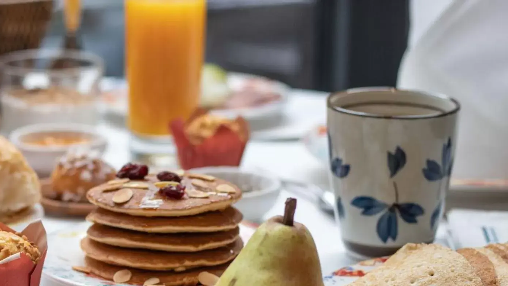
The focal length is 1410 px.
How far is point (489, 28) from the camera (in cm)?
117.8
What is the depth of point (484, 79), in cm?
118.5
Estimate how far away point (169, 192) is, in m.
0.927
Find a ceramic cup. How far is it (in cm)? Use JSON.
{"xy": [389, 165], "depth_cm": 97.9}
